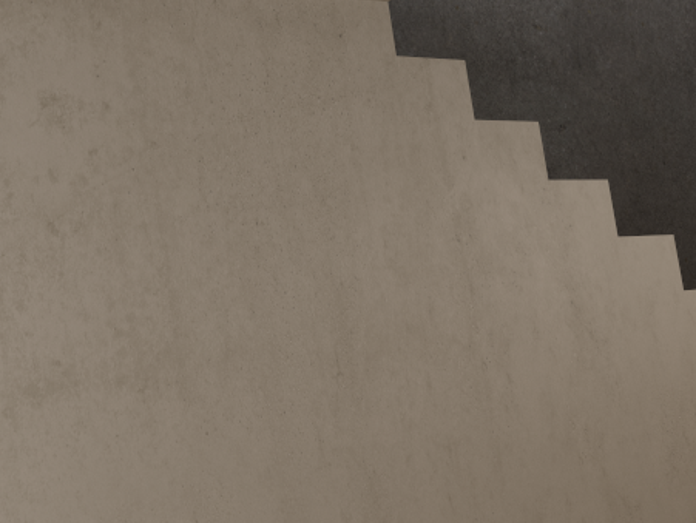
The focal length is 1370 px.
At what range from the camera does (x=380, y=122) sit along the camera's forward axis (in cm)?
376

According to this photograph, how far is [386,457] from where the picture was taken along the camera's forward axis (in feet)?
11.6

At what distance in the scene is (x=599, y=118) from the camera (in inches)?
214

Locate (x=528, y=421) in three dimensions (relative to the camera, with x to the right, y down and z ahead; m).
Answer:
(0.51, 0.45, 3.84)

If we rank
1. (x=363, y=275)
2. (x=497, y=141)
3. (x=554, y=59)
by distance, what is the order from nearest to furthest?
(x=363, y=275), (x=497, y=141), (x=554, y=59)

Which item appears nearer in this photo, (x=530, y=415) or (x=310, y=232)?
(x=310, y=232)

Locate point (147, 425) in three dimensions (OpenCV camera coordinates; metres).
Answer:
(-0.47, 0.38, 3.19)

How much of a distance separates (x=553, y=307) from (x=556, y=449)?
412 mm

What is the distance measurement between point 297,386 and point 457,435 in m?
0.52

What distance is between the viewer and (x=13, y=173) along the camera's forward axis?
3124 mm

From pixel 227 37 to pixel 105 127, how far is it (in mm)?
449

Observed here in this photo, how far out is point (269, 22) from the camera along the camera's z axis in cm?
362

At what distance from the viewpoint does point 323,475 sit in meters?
3.43

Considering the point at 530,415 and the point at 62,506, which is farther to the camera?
the point at 530,415

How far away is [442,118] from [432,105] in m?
0.04

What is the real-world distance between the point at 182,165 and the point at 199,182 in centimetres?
6

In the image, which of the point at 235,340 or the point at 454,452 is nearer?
the point at 235,340

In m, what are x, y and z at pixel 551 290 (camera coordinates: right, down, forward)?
(0.59, 0.09, 4.00)

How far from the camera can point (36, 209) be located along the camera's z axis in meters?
3.14

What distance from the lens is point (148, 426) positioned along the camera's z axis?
125 inches

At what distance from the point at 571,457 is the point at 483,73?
176cm

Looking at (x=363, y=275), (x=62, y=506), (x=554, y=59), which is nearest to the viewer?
(x=62, y=506)

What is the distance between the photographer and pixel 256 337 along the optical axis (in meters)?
3.40
